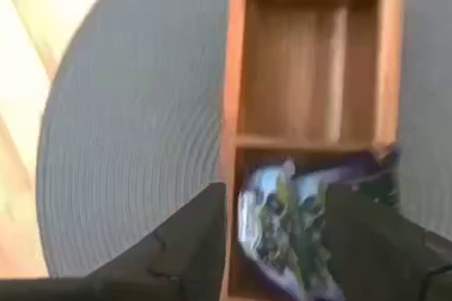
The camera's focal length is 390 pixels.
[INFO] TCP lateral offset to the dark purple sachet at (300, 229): right: 14 millimeters
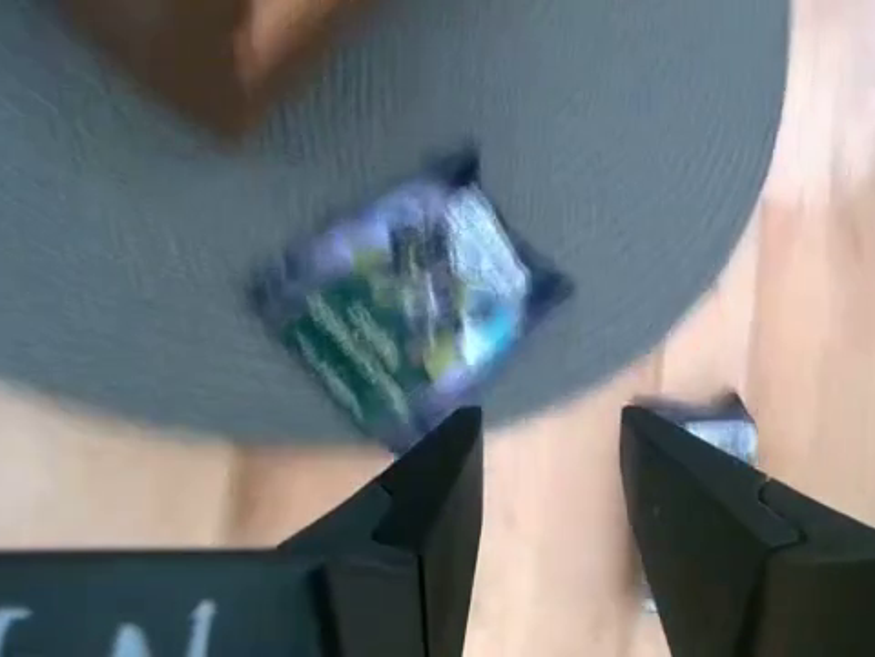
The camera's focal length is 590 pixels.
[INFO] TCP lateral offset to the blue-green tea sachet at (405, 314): left: 36 millimeters
